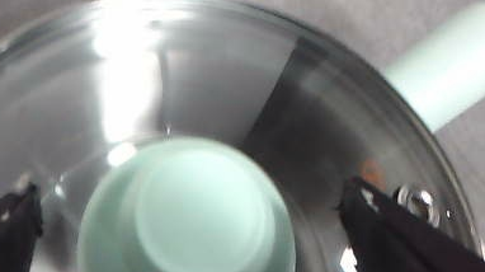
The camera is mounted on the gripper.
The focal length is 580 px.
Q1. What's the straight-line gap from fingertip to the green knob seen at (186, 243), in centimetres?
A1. 1.4 cm

